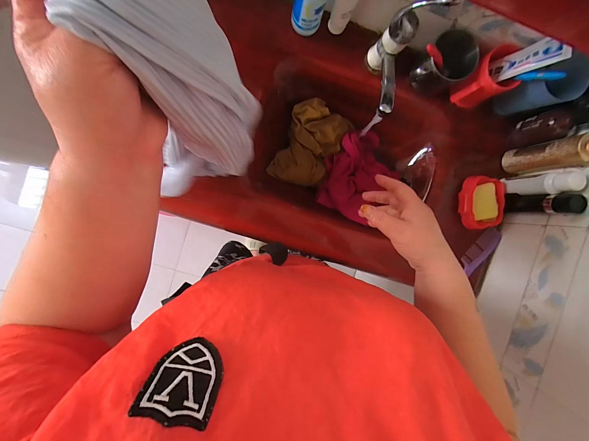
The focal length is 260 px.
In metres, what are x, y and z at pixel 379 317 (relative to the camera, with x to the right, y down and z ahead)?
(0.077, 0.088, 0.237)

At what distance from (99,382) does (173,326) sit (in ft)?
0.163

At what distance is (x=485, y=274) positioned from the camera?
63.2cm

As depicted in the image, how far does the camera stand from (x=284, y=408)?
172 millimetres

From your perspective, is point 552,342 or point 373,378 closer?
point 373,378

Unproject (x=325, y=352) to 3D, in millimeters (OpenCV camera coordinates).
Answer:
(25, 105, 207)

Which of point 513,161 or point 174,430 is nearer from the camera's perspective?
point 174,430

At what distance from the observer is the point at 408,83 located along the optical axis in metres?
0.614

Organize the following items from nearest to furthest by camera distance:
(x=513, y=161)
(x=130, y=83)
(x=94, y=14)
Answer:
(x=94, y=14) < (x=130, y=83) < (x=513, y=161)

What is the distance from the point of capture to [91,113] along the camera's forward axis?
6.03 inches

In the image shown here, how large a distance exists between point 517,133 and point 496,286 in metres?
0.350

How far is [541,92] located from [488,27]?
0.157 metres

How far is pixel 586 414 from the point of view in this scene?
399 millimetres

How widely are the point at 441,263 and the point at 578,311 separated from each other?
34.6cm

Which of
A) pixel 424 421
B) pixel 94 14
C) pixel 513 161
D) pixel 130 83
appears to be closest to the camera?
pixel 94 14

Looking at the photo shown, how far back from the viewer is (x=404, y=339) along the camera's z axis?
225 millimetres

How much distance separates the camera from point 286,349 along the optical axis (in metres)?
0.197

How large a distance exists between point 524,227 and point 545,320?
0.649ft

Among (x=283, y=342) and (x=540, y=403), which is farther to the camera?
(x=540, y=403)

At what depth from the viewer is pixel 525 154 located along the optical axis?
22.24 inches

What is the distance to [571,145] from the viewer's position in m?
0.480

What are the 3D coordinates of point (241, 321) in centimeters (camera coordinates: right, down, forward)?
(-4.1, 7.8, 20.3)

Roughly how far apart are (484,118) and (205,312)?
2.442 feet
